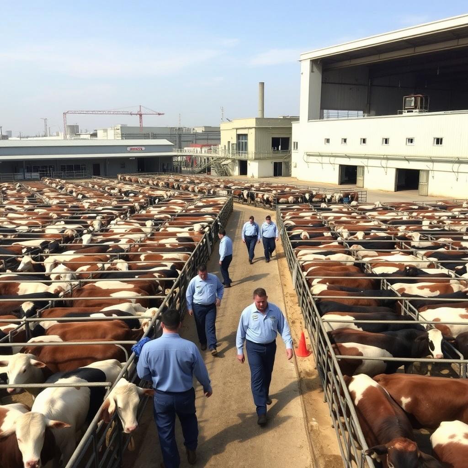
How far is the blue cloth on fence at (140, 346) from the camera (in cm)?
515.2
